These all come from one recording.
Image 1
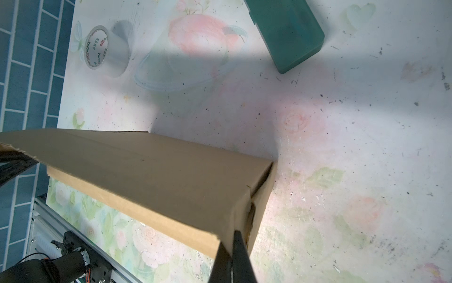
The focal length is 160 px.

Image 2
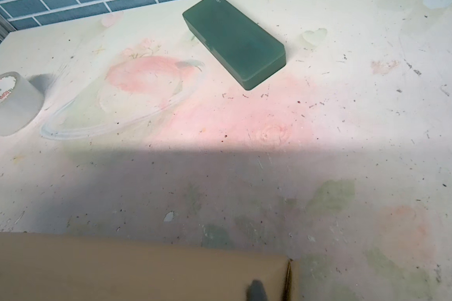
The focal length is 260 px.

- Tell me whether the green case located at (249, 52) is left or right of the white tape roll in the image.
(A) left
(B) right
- B
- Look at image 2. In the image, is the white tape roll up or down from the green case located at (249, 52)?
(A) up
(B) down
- B
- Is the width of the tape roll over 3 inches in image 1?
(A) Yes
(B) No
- A
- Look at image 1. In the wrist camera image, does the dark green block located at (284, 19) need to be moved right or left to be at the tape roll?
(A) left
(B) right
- A
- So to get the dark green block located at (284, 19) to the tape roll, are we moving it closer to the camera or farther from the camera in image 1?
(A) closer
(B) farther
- B
